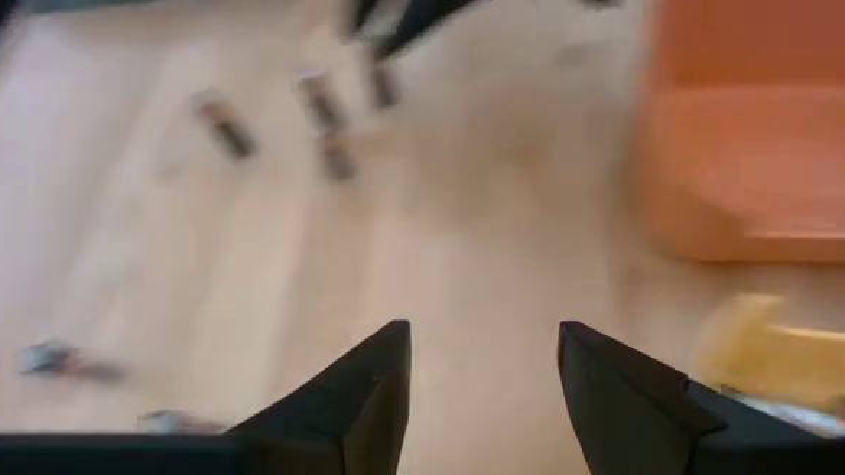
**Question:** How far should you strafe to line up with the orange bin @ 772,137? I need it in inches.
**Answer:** 7.3 inches to the right

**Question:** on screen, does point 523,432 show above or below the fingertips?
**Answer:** below

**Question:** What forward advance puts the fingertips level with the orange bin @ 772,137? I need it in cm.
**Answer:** ~19.4 centimeters

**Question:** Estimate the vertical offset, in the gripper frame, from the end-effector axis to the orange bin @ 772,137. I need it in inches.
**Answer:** 1.3 inches up

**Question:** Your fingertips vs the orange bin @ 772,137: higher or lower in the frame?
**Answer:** lower

